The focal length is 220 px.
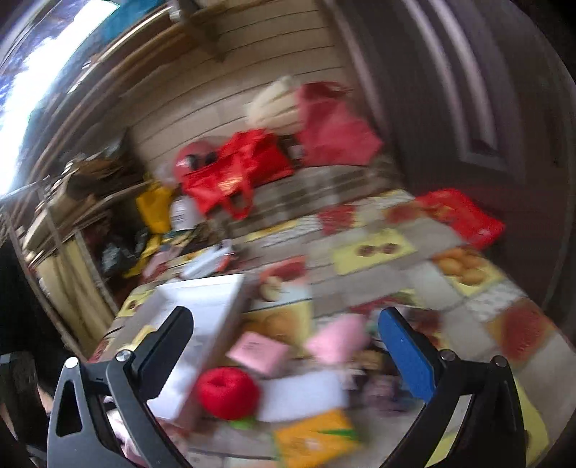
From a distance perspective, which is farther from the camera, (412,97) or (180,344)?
(412,97)

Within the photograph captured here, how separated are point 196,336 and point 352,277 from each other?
290 mm

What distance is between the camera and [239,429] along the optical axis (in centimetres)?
17.8

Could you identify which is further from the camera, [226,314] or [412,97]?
[412,97]

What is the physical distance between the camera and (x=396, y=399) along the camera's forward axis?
0.483ft

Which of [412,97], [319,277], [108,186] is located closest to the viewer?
[319,277]

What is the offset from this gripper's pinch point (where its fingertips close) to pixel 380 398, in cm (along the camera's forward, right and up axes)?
(2.6, 8.6, -10.6)

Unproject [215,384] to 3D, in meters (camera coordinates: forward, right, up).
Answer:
(0.198, -0.077, -0.154)

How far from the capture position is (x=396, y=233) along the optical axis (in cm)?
44.1

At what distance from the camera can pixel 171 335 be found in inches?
3.33

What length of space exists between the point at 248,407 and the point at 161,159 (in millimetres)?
1265

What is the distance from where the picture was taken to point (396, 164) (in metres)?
0.694

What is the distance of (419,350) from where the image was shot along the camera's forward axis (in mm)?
68

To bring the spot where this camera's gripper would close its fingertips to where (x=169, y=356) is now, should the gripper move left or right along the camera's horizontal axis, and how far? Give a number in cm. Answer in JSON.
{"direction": "left", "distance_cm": 5.3}

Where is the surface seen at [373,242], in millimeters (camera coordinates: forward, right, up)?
(445, 183, 2)

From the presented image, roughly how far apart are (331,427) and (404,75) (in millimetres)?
930

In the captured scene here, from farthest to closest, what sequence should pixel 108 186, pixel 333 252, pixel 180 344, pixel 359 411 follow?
pixel 108 186
pixel 333 252
pixel 359 411
pixel 180 344

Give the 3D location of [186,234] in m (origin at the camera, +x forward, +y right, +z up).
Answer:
(0.926, -0.446, 0.042)

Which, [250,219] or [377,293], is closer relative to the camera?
[377,293]

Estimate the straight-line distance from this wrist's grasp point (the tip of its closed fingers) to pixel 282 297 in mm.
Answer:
263

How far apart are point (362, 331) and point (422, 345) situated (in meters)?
0.160

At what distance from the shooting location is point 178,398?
0.225m

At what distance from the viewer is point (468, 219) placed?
1.674 feet

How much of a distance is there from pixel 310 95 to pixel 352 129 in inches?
7.34

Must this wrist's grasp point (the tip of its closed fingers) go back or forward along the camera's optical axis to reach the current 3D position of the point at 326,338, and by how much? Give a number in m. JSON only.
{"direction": "forward", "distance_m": 0.094}

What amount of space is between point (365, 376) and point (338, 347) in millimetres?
44

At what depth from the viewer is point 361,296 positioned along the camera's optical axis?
324mm
